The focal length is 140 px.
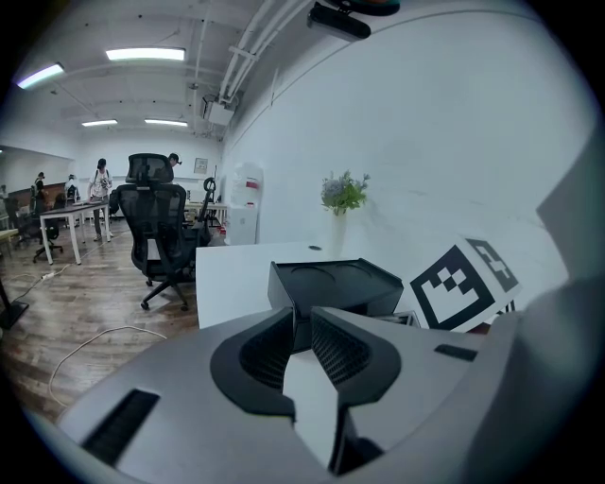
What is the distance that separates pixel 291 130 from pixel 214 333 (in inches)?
53.14

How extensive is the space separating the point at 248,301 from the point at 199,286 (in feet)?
0.383

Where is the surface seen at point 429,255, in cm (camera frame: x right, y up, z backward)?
(43.1, -5.5, -38.2)

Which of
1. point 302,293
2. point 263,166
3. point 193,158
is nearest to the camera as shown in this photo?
point 302,293

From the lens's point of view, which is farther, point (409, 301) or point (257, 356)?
point (409, 301)

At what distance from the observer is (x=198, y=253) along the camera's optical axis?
0.416 meters

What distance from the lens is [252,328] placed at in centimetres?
7.4

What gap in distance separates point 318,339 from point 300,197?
91.4cm

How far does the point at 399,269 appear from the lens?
46.5 centimetres

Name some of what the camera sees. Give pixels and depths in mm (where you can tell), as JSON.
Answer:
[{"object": "office chair", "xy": [156, 233]}, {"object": "box", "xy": [336, 283], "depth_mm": 240}]

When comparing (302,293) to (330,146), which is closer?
(302,293)

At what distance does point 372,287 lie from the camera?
0.775 feet

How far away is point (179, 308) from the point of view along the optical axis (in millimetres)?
934

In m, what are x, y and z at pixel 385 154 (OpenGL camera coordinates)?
(0.345, 0.348, -0.484)

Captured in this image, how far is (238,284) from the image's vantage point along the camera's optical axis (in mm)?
307

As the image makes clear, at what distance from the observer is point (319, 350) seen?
9.4cm

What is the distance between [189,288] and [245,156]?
79.90 inches

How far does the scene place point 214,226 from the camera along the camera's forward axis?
144.67 inches
